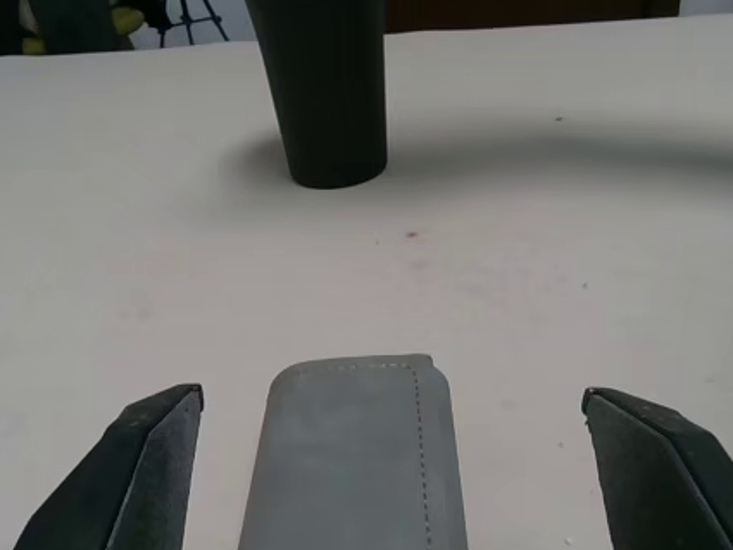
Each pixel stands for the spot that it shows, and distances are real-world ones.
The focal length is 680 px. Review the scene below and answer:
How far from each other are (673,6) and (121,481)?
2331 millimetres

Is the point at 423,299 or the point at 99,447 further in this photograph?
the point at 423,299

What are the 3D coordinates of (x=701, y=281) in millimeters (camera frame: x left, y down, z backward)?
(-134, 3, -280)

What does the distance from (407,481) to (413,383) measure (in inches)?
1.51

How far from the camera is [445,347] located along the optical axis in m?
0.263

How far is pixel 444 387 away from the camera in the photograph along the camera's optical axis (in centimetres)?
21.1

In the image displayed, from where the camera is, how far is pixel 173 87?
0.652 m

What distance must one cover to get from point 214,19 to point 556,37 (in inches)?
82.76

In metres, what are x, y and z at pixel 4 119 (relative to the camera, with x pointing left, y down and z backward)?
(0.342, -0.147, -0.634)

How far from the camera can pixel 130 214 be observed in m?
0.407

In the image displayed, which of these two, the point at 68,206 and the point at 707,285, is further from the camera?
the point at 68,206

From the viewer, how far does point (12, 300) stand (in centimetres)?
33.4

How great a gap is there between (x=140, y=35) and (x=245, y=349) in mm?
2233

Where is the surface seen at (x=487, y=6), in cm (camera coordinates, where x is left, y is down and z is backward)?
(-37.8, -84.5, -223.8)

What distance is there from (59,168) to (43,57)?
46.2 cm

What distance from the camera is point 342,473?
178mm

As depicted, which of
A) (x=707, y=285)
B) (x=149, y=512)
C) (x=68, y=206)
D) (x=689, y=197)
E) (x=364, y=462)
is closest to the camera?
(x=149, y=512)

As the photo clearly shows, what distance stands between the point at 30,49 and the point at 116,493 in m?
1.868

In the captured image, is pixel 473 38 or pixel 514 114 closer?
pixel 514 114

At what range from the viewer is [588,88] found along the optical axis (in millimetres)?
496

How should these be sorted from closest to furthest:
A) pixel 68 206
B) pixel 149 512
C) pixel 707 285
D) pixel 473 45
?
pixel 149 512 < pixel 707 285 < pixel 68 206 < pixel 473 45

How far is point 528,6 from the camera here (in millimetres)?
2208

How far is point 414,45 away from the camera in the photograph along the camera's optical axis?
666 mm
